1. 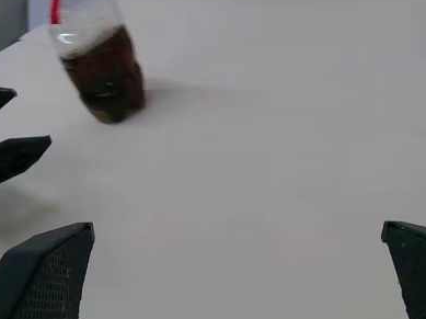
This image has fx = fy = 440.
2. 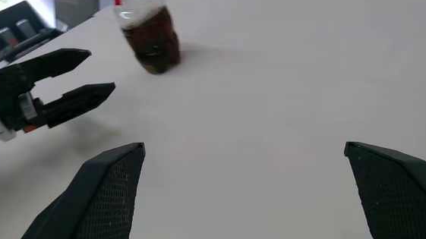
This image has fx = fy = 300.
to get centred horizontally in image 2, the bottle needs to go right.
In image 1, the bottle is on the left.
